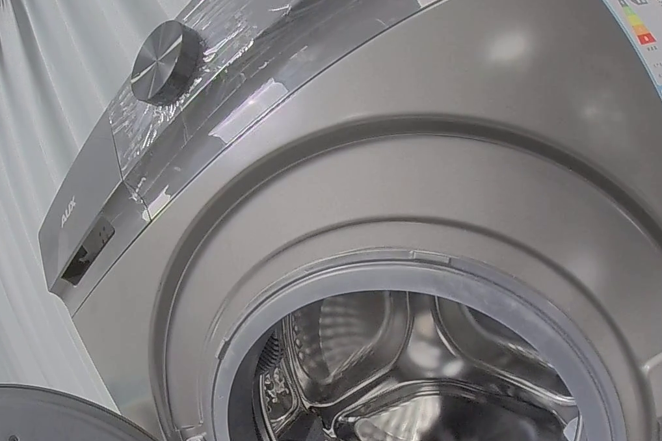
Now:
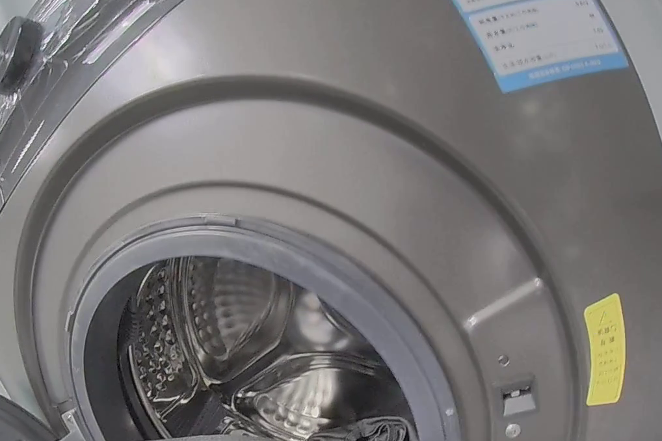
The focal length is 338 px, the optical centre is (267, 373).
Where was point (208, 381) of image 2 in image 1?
[308, 404]
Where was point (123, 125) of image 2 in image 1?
[312, 149]
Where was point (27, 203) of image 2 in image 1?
[180, 223]
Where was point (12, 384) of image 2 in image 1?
[131, 405]
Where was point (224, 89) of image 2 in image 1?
[435, 126]
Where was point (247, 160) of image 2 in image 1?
[454, 199]
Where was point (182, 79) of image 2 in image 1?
[386, 109]
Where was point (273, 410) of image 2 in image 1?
[372, 434]
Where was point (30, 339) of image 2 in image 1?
[161, 362]
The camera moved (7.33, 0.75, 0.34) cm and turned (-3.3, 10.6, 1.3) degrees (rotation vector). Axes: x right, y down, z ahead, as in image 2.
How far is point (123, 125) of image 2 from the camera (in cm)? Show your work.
Same point in image 1: (312, 149)
Lens distortion: too large to triangulate
Depth by eye ≈ 15.6 cm
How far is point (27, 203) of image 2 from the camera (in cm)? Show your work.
Same point in image 1: (180, 223)
Lens distortion: too large to triangulate
Depth by eye ≈ 20.4 cm
